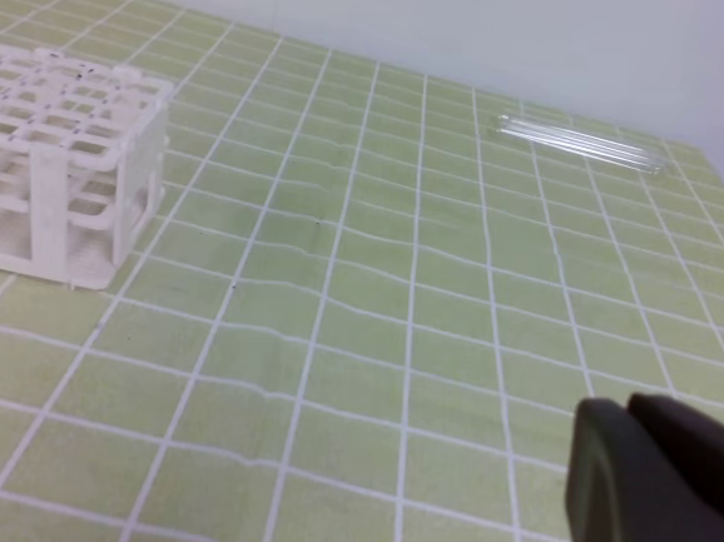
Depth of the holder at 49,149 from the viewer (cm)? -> Around 31.9 centimetres
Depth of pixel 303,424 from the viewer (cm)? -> Around 32.7 centimetres
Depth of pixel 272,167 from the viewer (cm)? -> Around 52.3 centimetres
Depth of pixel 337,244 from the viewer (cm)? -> Around 46.1 centimetres
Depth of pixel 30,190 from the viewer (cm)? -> Around 33.0 centimetres
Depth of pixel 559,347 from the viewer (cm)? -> Around 43.1 centimetres
